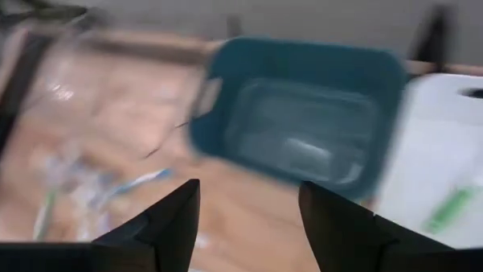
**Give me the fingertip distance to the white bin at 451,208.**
Estimated at 25.3 centimeters.

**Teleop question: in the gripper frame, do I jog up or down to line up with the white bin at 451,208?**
Go down.

